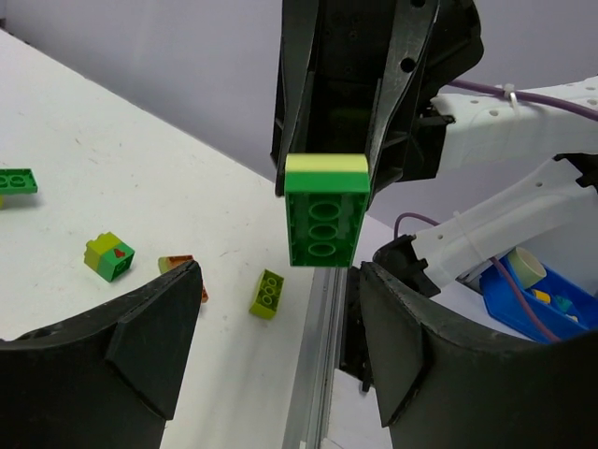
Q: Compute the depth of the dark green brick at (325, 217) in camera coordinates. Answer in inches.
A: Roughly 6.0 in from the viewpoint.
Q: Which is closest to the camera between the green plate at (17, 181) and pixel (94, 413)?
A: That's pixel (94, 413).
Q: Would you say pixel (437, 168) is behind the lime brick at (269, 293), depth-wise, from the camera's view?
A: no
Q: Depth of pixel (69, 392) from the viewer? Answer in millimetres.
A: 64 mm.
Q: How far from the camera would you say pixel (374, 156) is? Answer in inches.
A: Close to 6.8 in.
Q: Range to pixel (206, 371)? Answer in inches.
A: 15.5 in or so.
